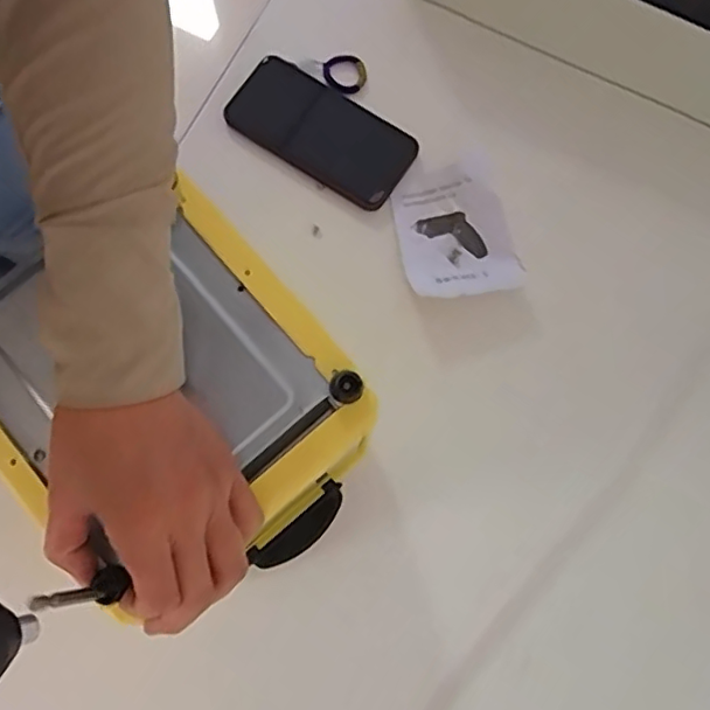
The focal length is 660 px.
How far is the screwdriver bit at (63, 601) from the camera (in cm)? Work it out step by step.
Edge pixels: (26, 605), (100, 592)
Actual size across the line of sight ≈ 3.6 cm
Size in the image = √((100 - 26)² + (605 - 592)²) = 75 px
Distance = focal length × actual size / size in the image = 660 × 3.6 / 75 = 31.7 cm
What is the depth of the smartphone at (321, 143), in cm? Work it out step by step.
Edge pixels: (241, 85), (400, 181)
Actual size across the line of sight ≈ 16.1 cm
Size in the image = √((400 - 241)² + (181 - 85)²) = 186 px
Distance = focal length × actual size / size in the image = 660 × 16.1 / 186 = 57.1 cm
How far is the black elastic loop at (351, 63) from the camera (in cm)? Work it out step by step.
Edge pixels: (322, 74), (367, 74)
Actual size across the line of sight ≈ 4.0 cm
Size in the image = 367 - 322 = 45 px
Distance = focal length × actual size / size in the image = 660 × 4.0 / 45 = 58.7 cm
